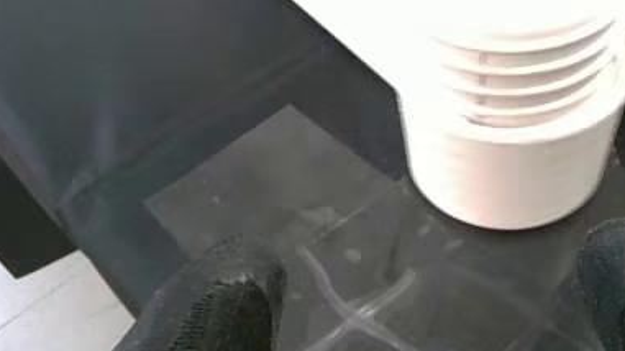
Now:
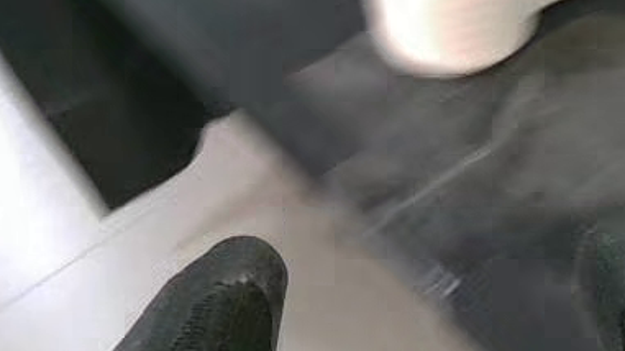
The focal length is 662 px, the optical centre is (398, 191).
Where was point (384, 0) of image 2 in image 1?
moved
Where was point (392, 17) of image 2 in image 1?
moved
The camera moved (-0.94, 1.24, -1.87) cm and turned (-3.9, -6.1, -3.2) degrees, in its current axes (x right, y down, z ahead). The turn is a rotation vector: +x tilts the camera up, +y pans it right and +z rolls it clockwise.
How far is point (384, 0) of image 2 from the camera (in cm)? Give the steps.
In image 1: it moved, so can't triangulate
Depth: about 22.5 cm
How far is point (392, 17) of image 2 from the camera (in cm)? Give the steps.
In image 1: it moved, so can't triangulate
Depth: about 22.7 cm
